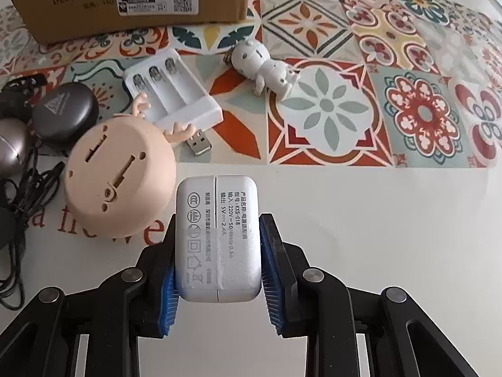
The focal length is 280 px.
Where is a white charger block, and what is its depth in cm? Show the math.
Pixel: (217, 238)
Endpoints: (175, 240), (260, 237)
Apparent size = √((260 - 175)² + (240 - 237)²) = 85 px
Physical size ≈ 2.8 cm
Distance = focal length · physical size / apparent size = 280 · 2.8 / 85 = 9.2 cm
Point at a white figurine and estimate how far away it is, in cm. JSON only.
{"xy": [263, 69], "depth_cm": 19.0}
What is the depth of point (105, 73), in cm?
22.9
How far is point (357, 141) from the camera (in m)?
0.18
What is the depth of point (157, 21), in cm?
24.4
